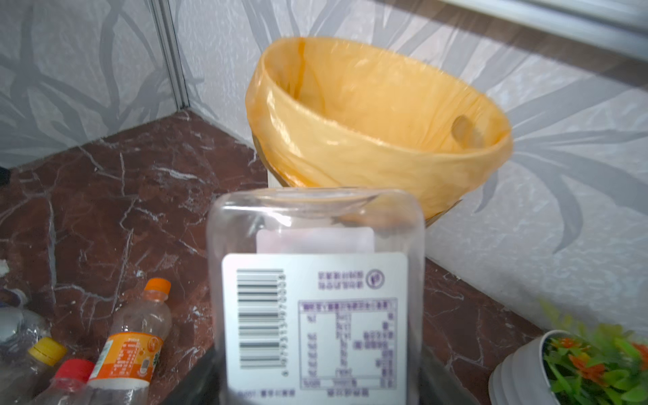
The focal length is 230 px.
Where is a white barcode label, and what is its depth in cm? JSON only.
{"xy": [316, 311], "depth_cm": 6.4}
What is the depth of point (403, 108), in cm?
36.2
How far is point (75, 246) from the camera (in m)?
0.372
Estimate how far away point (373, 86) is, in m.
0.367
